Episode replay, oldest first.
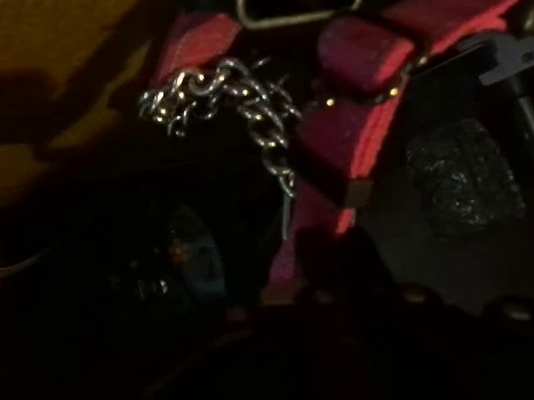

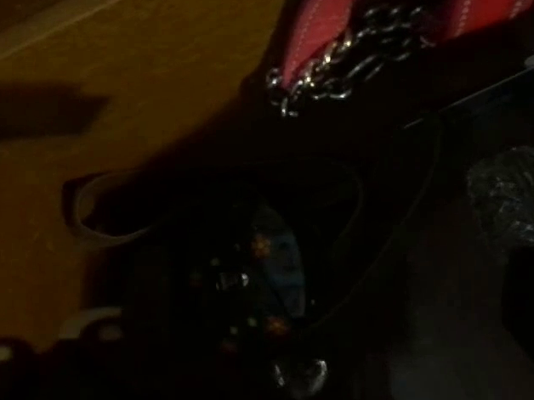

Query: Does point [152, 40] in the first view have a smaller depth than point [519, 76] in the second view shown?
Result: Yes.
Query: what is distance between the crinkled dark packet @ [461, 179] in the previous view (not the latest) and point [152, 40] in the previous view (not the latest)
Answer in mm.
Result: 295
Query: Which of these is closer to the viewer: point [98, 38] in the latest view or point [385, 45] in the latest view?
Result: point [98, 38] in the latest view
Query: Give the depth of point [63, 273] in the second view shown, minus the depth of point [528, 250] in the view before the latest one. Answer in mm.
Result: -148
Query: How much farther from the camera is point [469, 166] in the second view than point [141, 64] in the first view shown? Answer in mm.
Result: 261
